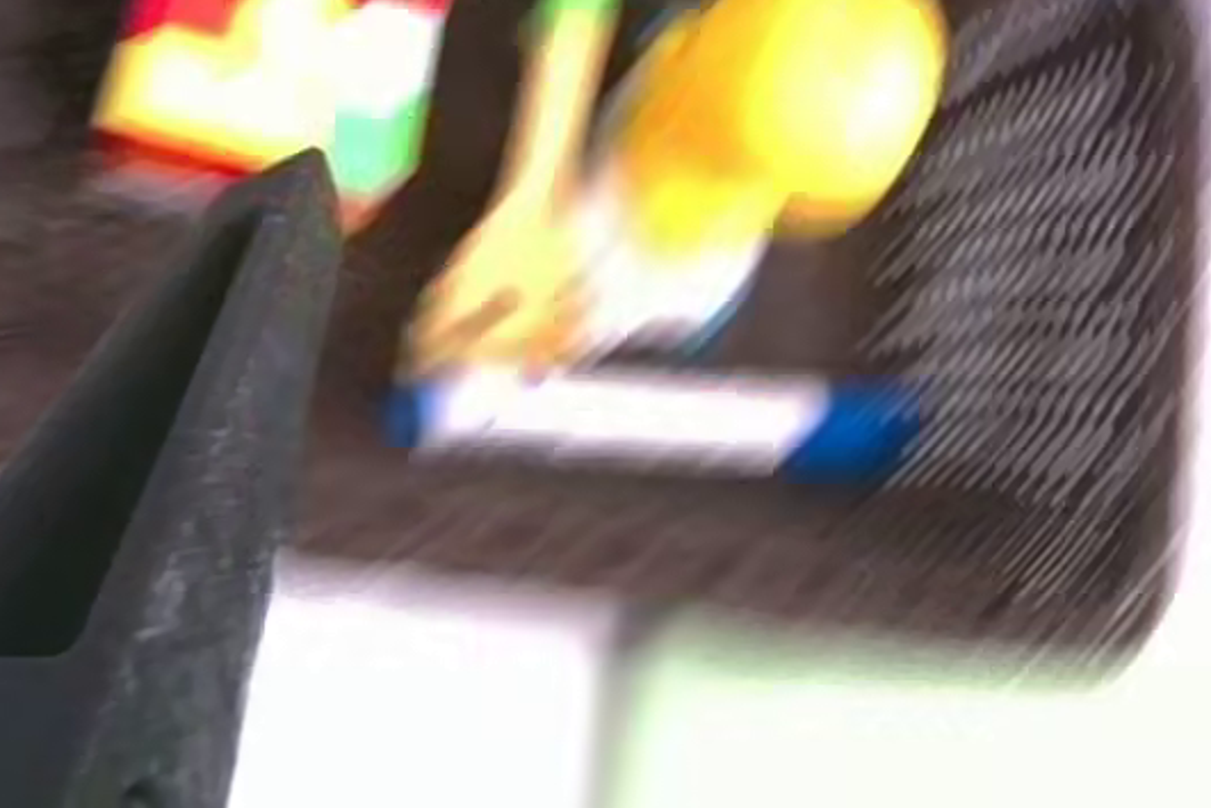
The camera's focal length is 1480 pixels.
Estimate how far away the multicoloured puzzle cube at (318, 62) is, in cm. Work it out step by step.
Real span ≈ 6.2 cm
Edge pixels: (130, 4), (428, 96)
Span in pixels = √((428 − 130)² + (96 − 4)²) = 312 px
Depth = focal length × real span ÷ span in pixels = 1480 × 6.2 ÷ 312 = 29.4 cm
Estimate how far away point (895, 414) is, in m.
0.408
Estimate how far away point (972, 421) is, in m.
0.392
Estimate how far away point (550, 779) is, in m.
0.360
